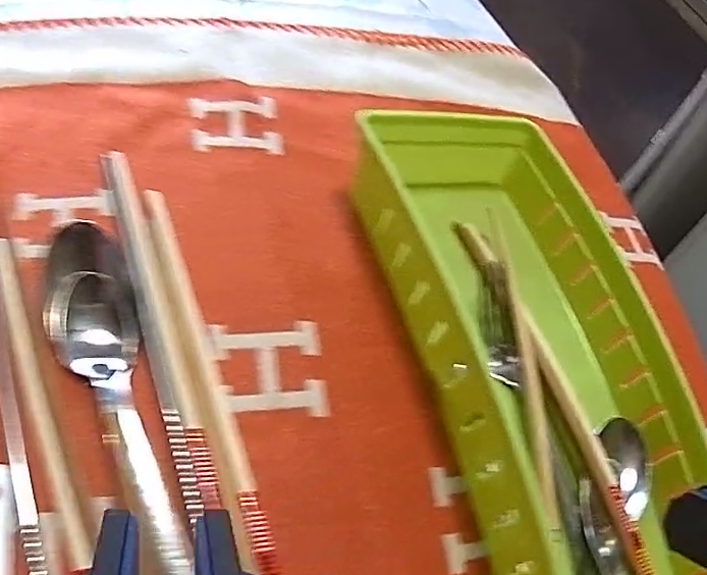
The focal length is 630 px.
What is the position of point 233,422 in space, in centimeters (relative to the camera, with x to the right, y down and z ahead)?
(-4.6, 5.2, 23.8)

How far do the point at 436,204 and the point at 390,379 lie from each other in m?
0.116

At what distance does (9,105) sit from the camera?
0.984 ft

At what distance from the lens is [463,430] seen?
0.255 metres

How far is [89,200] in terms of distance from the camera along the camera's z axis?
0.277m

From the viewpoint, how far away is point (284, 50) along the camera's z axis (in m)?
0.393

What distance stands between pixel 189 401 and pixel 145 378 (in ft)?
0.068

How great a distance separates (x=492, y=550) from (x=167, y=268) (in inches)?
7.15

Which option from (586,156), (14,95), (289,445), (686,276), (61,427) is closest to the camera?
(61,427)

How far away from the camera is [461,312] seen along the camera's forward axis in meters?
0.245

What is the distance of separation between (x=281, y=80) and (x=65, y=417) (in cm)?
24.6

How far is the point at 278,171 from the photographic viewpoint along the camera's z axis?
0.325 meters

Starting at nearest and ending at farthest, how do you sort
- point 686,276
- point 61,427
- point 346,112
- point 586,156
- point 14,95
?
point 61,427 → point 14,95 → point 346,112 → point 586,156 → point 686,276

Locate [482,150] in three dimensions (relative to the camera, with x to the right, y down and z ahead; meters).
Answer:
(0.075, -0.077, 0.349)

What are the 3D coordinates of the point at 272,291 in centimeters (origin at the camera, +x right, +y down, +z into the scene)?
(-3.6, 0.2, 28.0)

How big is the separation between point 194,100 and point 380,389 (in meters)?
0.191

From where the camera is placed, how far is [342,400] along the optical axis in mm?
260

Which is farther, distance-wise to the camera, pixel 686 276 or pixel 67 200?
pixel 686 276

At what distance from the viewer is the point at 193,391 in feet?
0.779

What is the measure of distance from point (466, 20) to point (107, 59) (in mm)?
320

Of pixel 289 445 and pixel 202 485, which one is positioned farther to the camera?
pixel 289 445

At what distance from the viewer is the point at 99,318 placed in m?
0.230
